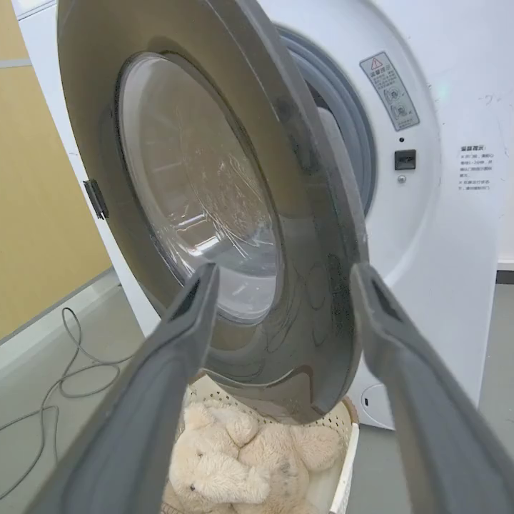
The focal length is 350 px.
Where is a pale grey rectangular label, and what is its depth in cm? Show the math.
Pixel: (377, 66)
Opposite edges: (372, 56), (410, 126)
Apparent size = √((410 - 372)² + (126 - 56)²) = 80 px
Actual size ≈ 8.2 cm
Distance from the camera = focal length × actual size / apparent size = 350 × 8.2 / 80 = 35.9 cm
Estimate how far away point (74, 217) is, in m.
1.167
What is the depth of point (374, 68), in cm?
35.9
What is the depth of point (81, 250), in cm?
119.3
